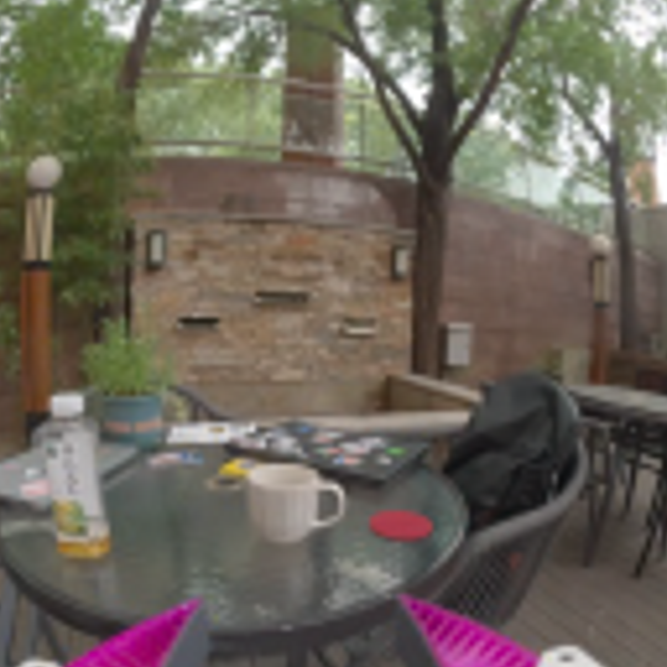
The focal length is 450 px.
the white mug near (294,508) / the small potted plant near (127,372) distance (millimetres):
522
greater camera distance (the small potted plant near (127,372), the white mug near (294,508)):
small potted plant
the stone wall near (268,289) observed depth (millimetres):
3831
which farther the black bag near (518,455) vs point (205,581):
black bag near (518,455)
